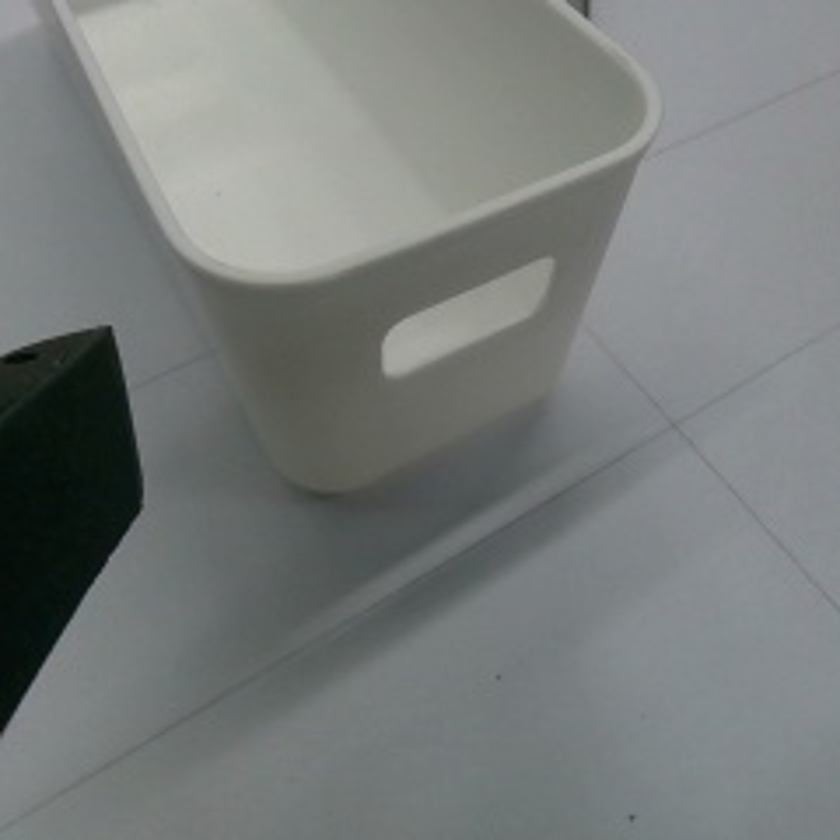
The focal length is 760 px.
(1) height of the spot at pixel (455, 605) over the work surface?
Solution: 0.0 cm
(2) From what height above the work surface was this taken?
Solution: 18.3 cm
